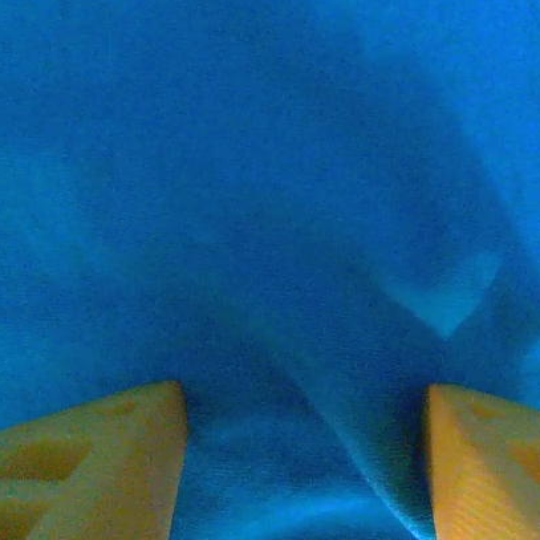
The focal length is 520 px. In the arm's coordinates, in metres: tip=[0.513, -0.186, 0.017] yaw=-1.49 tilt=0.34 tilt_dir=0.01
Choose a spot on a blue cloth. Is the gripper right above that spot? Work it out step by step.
Blue cloth: at (268, 169)
Spot straight below the gripper: (300, 410)
Gap right in the image ≈ -0.006 m
Gap up in the image ≈ 0.044 m
Image right, in the arm's axes = (cos(yaw), sin(yaw)) = (cos(-1.49), sin(-1.49)) = (0.081, -0.997)
Image up, in the arm's axes = (-sin(yaw), cos(yaw)) = (0.997, 0.081)
Move = gap right × image right + gap up × image up = -0.006 × (0.081, -0.997) + 0.044 × (0.997, 0.081) = (0.043, 0.010) m
Goal = tip + move = (0.513, -0.186) + (0.043, 0.010) = (0.556, -0.176) m
Length of the move = √(0.043² + 0.010²) = 0.044 m
Lined up (within 0.02 m)? 0.044 ≥ 0.02, so no
